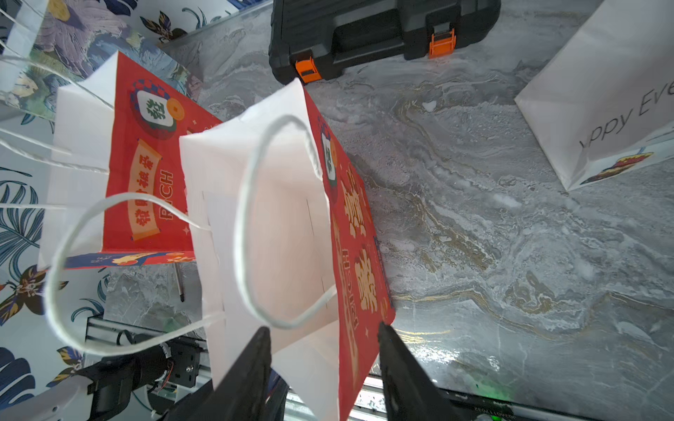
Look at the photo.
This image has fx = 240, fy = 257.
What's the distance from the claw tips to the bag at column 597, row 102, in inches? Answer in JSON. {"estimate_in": 14.4}
